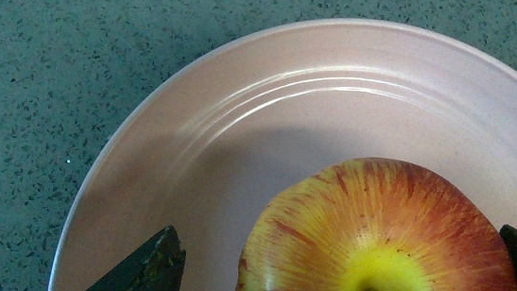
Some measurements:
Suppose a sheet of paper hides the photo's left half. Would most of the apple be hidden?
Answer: no
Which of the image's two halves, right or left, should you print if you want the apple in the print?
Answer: right
